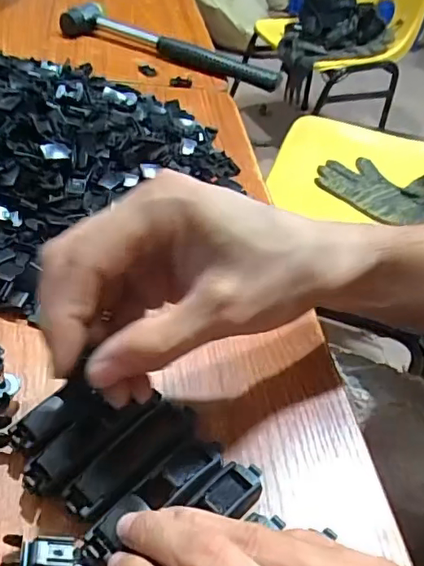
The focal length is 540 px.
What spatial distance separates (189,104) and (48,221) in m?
0.23

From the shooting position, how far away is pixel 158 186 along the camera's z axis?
0.614 feet

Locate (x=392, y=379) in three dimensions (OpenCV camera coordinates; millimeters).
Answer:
(119, 65, 376)

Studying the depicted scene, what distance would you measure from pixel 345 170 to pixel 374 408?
609 millimetres

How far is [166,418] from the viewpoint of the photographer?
238 millimetres

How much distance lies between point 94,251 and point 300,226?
0.08m

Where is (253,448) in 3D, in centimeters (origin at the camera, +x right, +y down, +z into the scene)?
(1.9, 7.7, 25.2)

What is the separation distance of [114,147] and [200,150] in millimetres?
78

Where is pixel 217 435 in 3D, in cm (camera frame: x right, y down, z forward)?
(0.2, 7.0, 24.7)

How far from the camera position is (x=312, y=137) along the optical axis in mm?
961

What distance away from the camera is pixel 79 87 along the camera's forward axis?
42.5 centimetres

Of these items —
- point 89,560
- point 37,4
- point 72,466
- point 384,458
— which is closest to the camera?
point 89,560

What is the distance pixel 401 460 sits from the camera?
1.204ft

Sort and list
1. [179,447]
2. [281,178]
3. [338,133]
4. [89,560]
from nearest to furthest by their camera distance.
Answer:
[89,560]
[179,447]
[281,178]
[338,133]

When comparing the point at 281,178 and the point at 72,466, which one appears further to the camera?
the point at 281,178

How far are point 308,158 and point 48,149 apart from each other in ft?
2.08

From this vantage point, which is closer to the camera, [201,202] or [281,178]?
[201,202]

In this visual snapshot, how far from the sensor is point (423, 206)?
87.7 centimetres

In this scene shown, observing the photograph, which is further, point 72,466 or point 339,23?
point 339,23

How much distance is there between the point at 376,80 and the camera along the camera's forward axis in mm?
1778

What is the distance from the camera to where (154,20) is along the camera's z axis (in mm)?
744

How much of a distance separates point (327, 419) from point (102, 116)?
269 millimetres

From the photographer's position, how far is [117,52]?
58.5 centimetres
